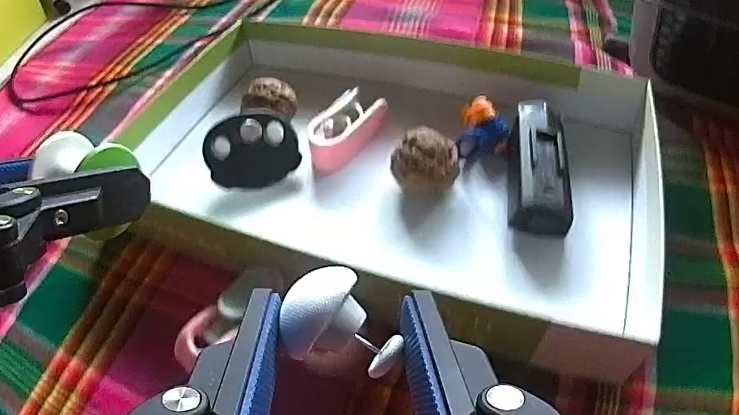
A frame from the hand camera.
(1) How wide is the pink clip @ 346,127, for grasping purposes? Tell me briefly.
Solution: That'd be about 2.7 centimeters.
